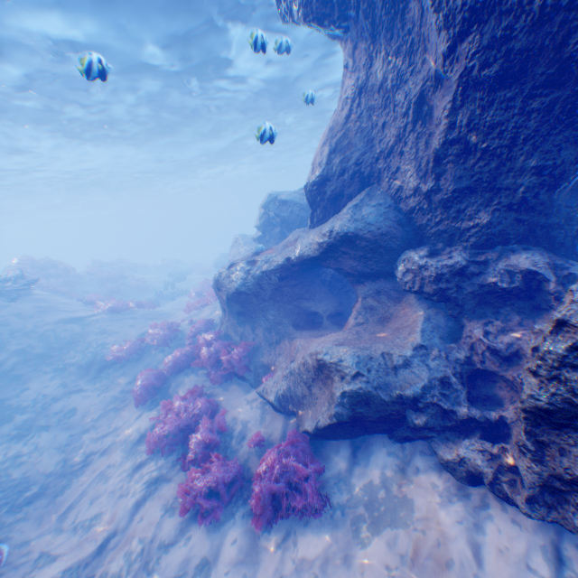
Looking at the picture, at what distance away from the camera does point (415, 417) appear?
501 centimetres

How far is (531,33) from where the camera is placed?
3486 millimetres

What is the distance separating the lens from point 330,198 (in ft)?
26.8

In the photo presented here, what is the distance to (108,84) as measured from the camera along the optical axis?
1591 cm

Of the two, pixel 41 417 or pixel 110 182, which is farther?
pixel 110 182

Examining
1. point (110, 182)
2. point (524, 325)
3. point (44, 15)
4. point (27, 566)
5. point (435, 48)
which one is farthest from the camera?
point (110, 182)

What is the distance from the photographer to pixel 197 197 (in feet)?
223

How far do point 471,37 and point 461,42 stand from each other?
0.58 ft

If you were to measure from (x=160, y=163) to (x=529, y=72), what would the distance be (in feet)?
120

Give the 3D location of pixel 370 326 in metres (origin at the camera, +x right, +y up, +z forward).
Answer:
(2.01, -0.92, 7.09)

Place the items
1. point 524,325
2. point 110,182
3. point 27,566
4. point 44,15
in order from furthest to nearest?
point 110,182
point 44,15
point 27,566
point 524,325

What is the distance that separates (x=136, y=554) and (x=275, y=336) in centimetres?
577

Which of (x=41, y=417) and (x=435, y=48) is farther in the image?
(x=41, y=417)

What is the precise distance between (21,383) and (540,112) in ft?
52.9

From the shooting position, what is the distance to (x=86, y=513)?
6.64 metres

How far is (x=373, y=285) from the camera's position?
743 centimetres

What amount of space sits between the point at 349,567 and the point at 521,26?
298 inches

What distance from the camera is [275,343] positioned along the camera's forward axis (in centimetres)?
928

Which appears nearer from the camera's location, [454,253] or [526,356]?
[526,356]

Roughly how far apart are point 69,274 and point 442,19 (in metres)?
27.5

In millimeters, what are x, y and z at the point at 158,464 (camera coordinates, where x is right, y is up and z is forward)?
(-3313, -4459, 7336)

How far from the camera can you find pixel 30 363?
11.5m

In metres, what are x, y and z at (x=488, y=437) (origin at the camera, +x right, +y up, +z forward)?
(3.22, -2.40, 4.67)
